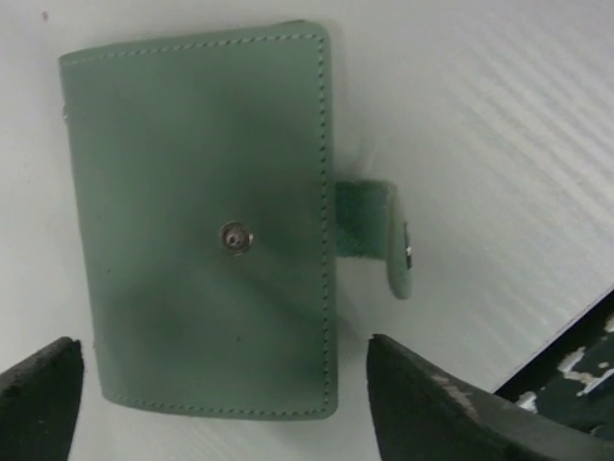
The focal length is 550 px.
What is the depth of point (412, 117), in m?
0.140
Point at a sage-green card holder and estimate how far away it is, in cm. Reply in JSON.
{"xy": [200, 110], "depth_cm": 14.1}
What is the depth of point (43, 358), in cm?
12.4
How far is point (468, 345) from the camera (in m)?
0.147
